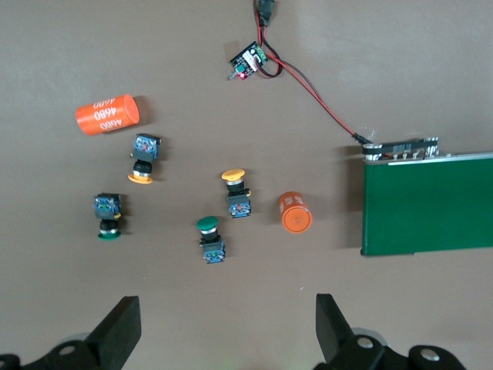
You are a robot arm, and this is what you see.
**Scanning the image column by column from left to right, which do you reach first, the orange cylinder @ (105, 116) or the green button @ (208, 223)?**
the orange cylinder

**Viewing this photo upside down, on which side of the orange cylinder @ (105, 116) does the green button @ (208, 223) appear: left or right?**
left

**Rotate this image 180 degrees: would the green button @ (208, 223) then appear higher than the orange cylinder @ (105, 116)?**
yes

